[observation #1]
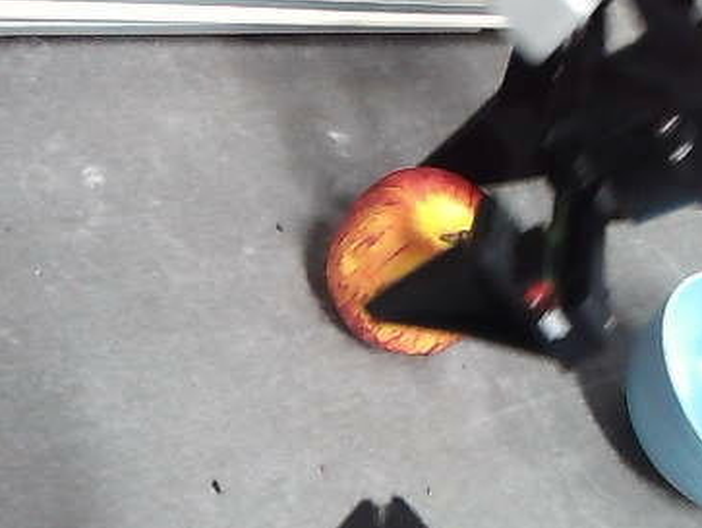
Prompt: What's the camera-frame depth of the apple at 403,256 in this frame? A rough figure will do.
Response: 34 cm

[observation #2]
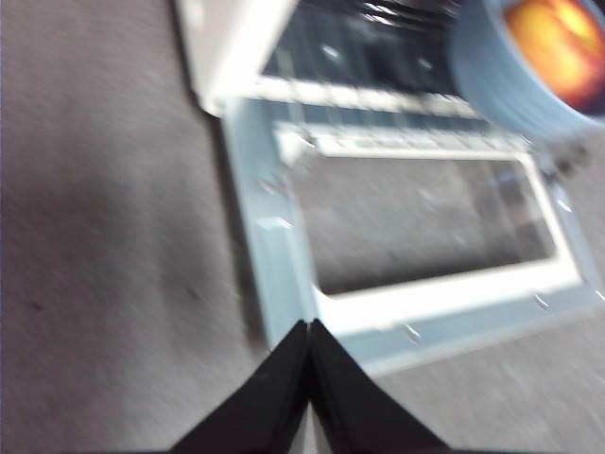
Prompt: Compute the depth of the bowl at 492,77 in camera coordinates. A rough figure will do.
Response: 28 cm

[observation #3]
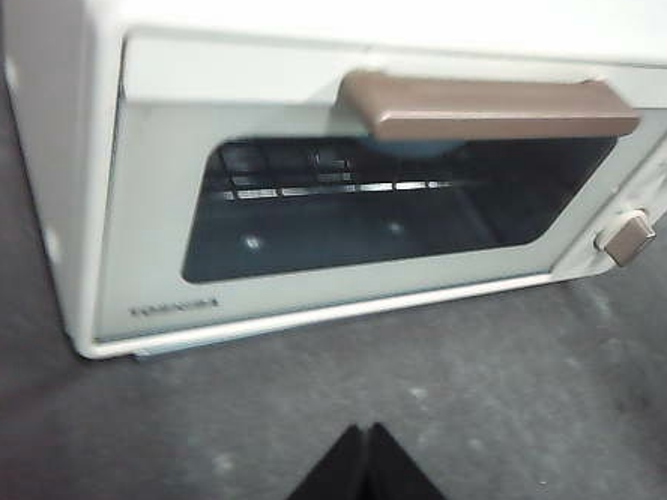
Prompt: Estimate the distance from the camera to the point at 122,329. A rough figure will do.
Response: 33 cm

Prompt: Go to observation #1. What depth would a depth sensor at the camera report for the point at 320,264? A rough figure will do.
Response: 40 cm

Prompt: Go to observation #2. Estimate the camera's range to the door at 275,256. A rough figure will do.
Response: 23 cm

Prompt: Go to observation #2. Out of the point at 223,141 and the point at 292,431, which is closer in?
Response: the point at 292,431

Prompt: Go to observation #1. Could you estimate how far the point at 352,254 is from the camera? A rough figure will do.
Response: 35 cm

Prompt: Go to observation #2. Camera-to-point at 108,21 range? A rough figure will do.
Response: 28 cm

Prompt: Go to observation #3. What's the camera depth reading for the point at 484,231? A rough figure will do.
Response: 44 cm

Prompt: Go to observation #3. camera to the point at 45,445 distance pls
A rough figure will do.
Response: 32 cm

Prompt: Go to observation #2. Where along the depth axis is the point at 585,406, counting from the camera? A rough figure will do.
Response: 36 cm

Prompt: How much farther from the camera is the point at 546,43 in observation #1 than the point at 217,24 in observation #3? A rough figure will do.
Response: 7 cm

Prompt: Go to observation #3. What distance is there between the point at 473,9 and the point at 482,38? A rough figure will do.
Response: 2 cm

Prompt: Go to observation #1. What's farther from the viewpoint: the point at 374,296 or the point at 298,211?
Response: the point at 298,211

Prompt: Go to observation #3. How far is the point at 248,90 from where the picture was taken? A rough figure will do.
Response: 24 cm

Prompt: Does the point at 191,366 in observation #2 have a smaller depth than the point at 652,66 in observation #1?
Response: yep

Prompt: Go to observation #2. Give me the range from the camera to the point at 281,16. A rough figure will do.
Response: 20 cm

